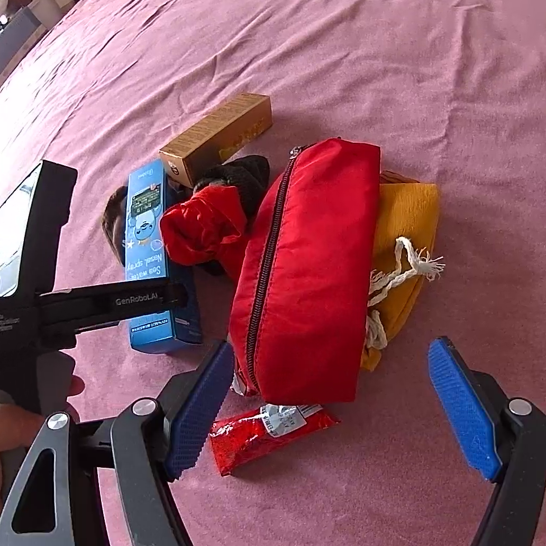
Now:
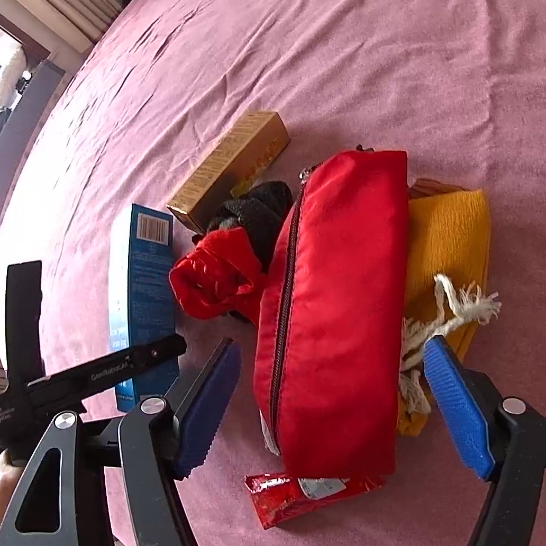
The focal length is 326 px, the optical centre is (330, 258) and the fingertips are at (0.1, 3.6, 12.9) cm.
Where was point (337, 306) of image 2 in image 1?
[318, 254]
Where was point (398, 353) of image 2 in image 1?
[366, 296]
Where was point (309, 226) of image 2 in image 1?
[298, 190]
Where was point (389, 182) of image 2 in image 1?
[367, 166]
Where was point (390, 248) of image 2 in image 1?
[364, 214]
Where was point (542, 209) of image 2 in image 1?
[478, 210]
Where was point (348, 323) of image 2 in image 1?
[326, 267]
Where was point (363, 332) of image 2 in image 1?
[338, 275]
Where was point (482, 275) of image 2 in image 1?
[430, 246]
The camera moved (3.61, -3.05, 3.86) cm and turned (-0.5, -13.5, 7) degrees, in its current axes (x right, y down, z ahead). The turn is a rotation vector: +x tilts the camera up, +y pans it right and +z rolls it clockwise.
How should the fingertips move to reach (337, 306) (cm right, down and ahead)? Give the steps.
Match in image 1: (318, 254)
Lens distortion: small
Corrected for the turn = (318, 254) rotated by (0.5, 13.5, -7) degrees = (395, 248)
Disparity in x = 395 - 337 = 58 px
Pixels from centre = 395 - 330 = 65 px
Depth = (focal length * move right - pixels from centre * move ahead) / disparity = (326 * 3.61 - 65 * 3.86) / 58 = (1176.86 - 250.9) / 58 = 925.96 / 58 = 16.0 cm
Right of the camera = (x - centre x) * depth / focal length = (337 - 330) * 16.0 / 326 = 0.3 cm
Down from the camera = (y - centre y) * depth / focal length = (306 - 258) * 16.0 / 326 = 2.4 cm
Offset = (right, down, depth) - fingertips = (0.3, 2.4, 16.0) - (0.1, 3.6, 12.9) = (0.2, -1.2, 3.1) cm
Would the fingertips close on that exact spot? no
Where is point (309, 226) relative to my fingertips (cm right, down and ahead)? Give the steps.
Match in image 1: (298, 190)
Lens distortion: small
Corrected for the turn = (298, 190) rotated by (0.5, 13.5, -7) degrees = (367, 187)
Disparity in x = 367 - 309 = 58 px
Pixels from centre = 367 - 330 = 37 px
Depth = (focal length * move right - pixels from centre * move ahead) / disparity = (326 * 3.61 - 37 * 3.86) / 58 = (1176.86 - 142.82) / 58 = 1034.04 / 58 = 17.8 cm
Right of the camera = (x - centre x) * depth / focal length = (309 - 330) * 17.8 / 326 = -1.1 cm
Down from the camera = (y - centre y) * depth / focal length = (226 - 258) * 17.8 / 326 = -1.7 cm
Offset = (right, down, depth) - fingertips = (-1.1, -1.7, 17.8) - (0.1, 3.6, 12.9) = (-1.2, -5.3, 4.9) cm
Would the fingertips close on that exact spot? no
